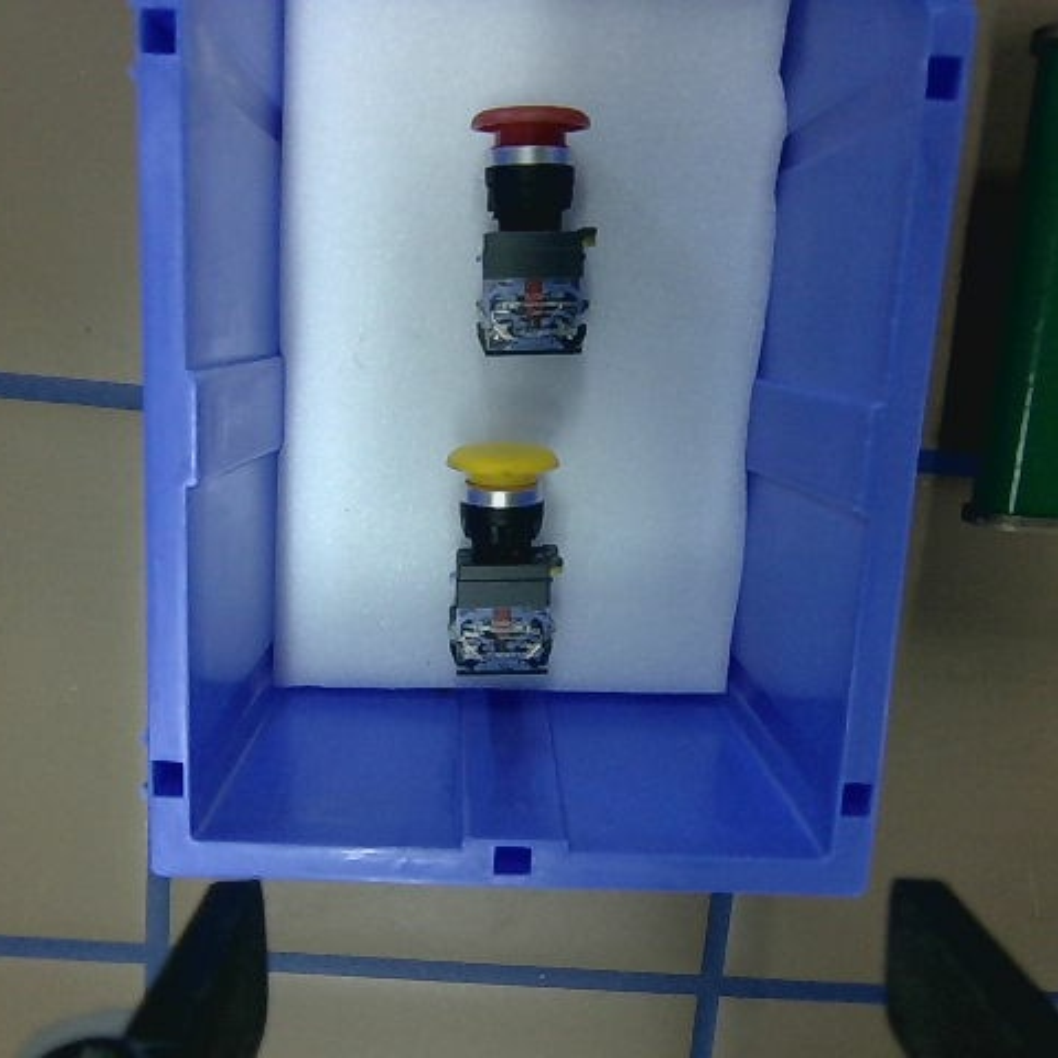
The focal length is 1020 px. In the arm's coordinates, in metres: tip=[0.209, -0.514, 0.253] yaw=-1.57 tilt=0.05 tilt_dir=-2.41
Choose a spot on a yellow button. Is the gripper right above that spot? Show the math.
Yellow button: at (505, 563)
Where the gripper would land: (528, 618)
Offset right in the picture ≈ -0.007 m
Offset up in the picture ≈ 0.019 m
Picture right, in the arm's axes = (cos(yaw), sin(yaw)) = (cos(-1.57), sin(-1.57)) = (0.001, -1.000)
Picture up, in the arm's axes = (-sin(yaw), cos(yaw)) = (1.000, 0.001)
Move = offset right × picture right + offset up × picture up = -0.007 × (0.001, -1.000) + 0.019 × (1.000, 0.001) = (0.019, 0.007) m
Goal = tip + move = (0.209, -0.514) + (0.019, 0.007) = (0.228, -0.507) m
Distance to move = √(0.019² + 0.007²) = 0.02025 m
Lined up (within 0.02 m)? 0.02025 ≥ 0.02, so no
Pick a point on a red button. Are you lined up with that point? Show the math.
Red button: at (527, 232)
Where the gripper would land: (528, 618)
Offset right in the picture ≈ 0.002 m
Offset up in the picture ≈ 0.127 m
Picture right, in the arm's axes = (cos(yaw), sin(yaw)) = (cos(-1.57), sin(-1.57)) = (0.001, -1.000)
Picture up, in the arm's axes = (-sin(yaw), cos(yaw)) = (1.000, 0.001)
Move = offset right × picture right + offset up × picture up = 0.002 × (0.001, -1.000) + 0.127 × (1.000, 0.001) = (0.127, -0.002) m
Goal = tip + move = (0.209, -0.514) + (0.127, -0.002) = (0.336, -0.516) m
Distance to move = √(0.127² + (-0.002)²) = 0.127 m
Lined up (within 0.02 m)? 0.127 ≥ 0.02, so no
